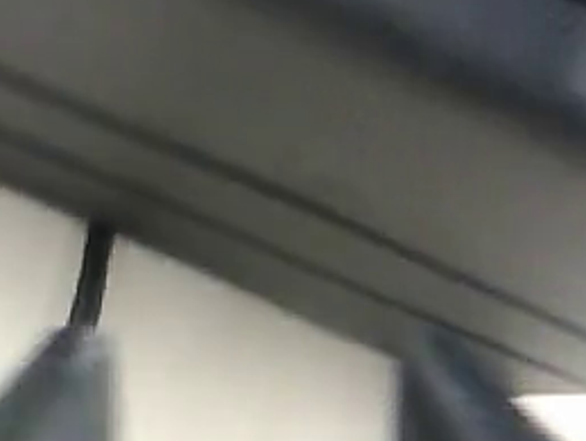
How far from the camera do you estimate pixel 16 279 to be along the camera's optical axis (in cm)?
27.6

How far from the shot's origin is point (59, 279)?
0.282 m

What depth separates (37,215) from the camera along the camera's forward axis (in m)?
0.288

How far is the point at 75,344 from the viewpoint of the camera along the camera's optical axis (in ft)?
0.361

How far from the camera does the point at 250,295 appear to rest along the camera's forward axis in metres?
0.303

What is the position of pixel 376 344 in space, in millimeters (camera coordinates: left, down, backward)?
(-21, 31, -277)

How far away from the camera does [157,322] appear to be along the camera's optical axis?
11.28 inches

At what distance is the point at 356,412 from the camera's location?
299 mm

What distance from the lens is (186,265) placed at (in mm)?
297

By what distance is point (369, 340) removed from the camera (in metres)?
0.275

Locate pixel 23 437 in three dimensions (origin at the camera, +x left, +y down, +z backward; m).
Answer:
(0.022, 0.017, -0.090)

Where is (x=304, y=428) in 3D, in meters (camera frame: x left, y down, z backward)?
(-0.003, 0.053, -0.289)
